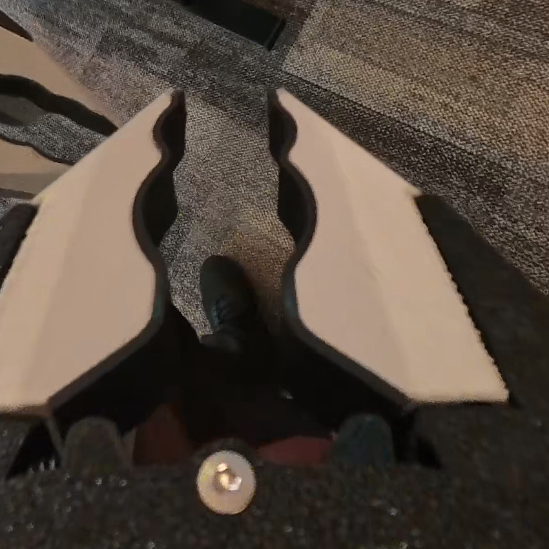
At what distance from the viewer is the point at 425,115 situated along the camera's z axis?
969 millimetres

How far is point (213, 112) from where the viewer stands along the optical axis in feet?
3.655

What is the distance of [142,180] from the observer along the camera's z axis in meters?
0.096

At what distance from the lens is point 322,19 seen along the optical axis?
1.025 m

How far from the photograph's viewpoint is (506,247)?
940mm

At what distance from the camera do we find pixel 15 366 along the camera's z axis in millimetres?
69
